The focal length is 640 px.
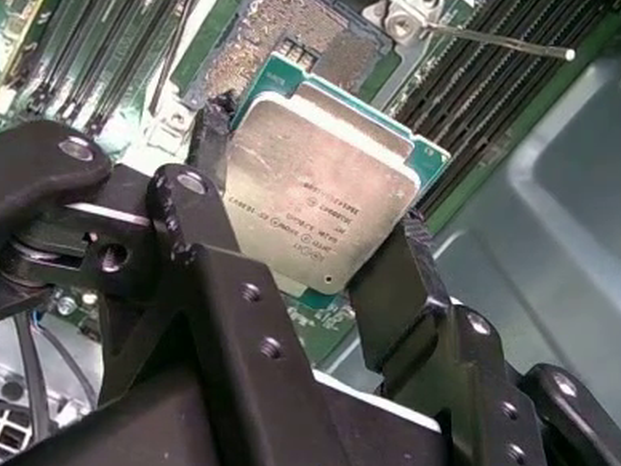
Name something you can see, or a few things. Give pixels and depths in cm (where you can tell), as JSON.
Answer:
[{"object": "thin wire locking lever", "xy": [500, 40]}, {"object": "cpu", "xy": [322, 188], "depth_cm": 14.3}]

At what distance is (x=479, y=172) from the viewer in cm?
25.3

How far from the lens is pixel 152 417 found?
2.75 inches

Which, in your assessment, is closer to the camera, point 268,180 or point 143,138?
point 268,180

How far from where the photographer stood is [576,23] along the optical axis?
0.227m

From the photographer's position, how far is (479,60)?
0.228 metres

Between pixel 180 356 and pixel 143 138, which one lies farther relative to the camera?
pixel 143 138

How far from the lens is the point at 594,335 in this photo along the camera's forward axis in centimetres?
17.9

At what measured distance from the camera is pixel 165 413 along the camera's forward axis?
0.233ft

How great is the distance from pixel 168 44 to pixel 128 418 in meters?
0.172

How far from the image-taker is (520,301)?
209mm

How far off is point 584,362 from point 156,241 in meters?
0.126

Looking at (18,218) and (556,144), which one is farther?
(556,144)

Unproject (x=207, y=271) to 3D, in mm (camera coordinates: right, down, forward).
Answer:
(-14, 5, 87)

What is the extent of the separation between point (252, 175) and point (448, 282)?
0.128 metres

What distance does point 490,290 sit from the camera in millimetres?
224

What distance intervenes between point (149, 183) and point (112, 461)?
0.062 meters

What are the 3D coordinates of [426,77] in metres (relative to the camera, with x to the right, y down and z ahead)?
(0.041, -0.056, 0.232)
